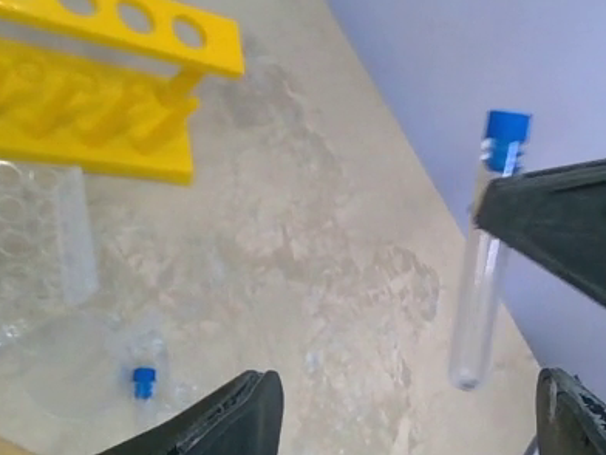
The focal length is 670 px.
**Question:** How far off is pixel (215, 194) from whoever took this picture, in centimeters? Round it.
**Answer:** 51 centimeters

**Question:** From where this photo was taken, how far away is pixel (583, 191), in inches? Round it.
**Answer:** 7 inches

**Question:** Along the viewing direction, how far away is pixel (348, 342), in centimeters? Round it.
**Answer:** 53 centimeters

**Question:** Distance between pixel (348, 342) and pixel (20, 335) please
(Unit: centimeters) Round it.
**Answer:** 23 centimeters

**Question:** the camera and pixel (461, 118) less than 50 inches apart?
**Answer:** yes

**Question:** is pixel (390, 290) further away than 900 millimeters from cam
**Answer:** no

